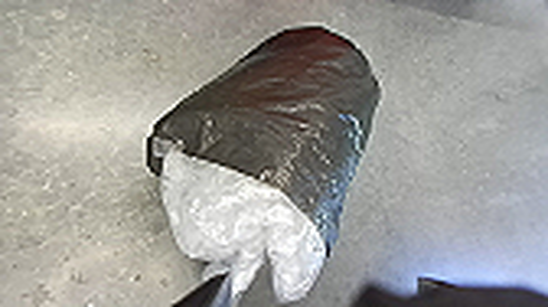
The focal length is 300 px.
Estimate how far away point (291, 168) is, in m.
0.31
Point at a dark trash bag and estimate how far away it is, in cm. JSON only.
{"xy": [272, 122], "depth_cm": 33.4}
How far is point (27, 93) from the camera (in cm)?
46.5
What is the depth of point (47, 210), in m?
0.44
